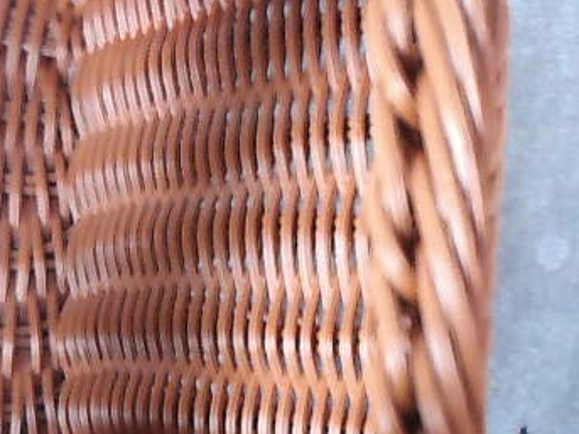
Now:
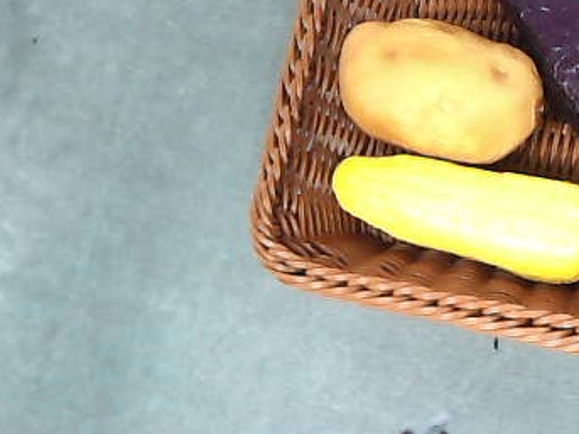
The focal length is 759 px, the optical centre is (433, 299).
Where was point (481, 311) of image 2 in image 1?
out of view
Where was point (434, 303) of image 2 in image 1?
out of view
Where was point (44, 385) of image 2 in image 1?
out of view
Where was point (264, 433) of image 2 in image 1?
out of view
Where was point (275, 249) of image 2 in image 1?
out of view
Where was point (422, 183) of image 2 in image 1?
out of view
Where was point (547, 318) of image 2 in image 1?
out of view
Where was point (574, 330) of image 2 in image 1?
out of view
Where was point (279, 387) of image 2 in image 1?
out of view
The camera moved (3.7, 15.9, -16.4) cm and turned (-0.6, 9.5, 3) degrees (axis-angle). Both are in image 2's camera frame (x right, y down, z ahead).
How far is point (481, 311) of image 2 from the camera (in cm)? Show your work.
Same point in image 1: out of view, so can't triangulate
Depth by eye ≈ 30.4 cm
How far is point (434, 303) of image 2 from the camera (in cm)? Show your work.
Same point in image 1: out of view, so can't triangulate
Depth by eye ≈ 31.2 cm
